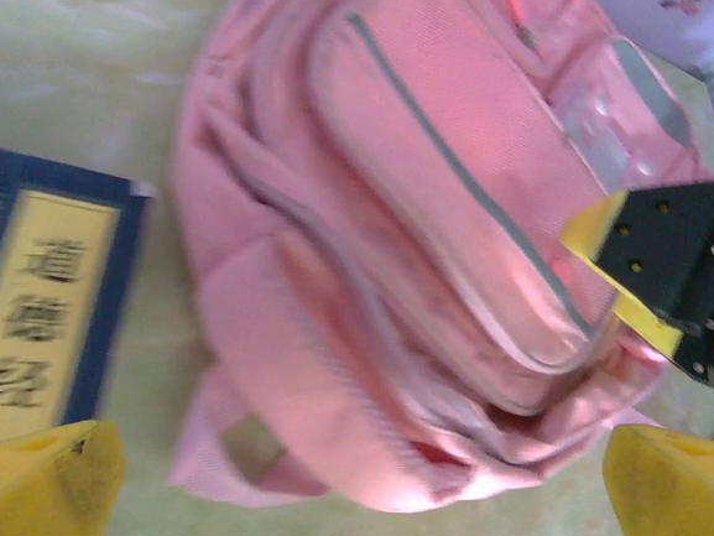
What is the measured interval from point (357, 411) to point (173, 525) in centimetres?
8.4

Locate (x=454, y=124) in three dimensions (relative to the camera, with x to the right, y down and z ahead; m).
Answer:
(0.049, -0.072, 0.244)

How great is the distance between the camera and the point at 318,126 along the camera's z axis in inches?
8.57

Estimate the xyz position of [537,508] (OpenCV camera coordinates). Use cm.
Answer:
(10.7, 14.3, 28.8)

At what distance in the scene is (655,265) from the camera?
0.198 meters

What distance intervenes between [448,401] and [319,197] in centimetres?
10.2

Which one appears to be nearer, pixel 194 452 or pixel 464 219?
pixel 194 452

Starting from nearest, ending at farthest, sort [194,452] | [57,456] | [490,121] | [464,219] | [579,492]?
1. [57,456]
2. [194,452]
3. [464,219]
4. [490,121]
5. [579,492]

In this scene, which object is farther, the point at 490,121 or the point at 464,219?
the point at 490,121

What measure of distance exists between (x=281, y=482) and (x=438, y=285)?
10.9 centimetres

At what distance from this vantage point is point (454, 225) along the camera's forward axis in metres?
0.217

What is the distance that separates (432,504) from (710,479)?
0.463ft

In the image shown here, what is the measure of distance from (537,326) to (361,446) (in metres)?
0.109

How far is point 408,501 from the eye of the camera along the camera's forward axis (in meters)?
0.188

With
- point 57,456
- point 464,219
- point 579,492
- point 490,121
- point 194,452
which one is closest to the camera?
point 57,456

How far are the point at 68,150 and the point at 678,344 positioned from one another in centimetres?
31.8

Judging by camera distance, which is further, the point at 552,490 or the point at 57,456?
the point at 552,490

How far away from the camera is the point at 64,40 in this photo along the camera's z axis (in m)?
0.214

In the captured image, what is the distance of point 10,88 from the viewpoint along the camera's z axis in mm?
197

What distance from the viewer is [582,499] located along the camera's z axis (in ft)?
1.014

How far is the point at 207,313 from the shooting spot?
0.191m

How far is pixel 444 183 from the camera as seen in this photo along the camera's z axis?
222mm

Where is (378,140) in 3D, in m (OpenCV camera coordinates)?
(0.009, -0.057, 0.217)
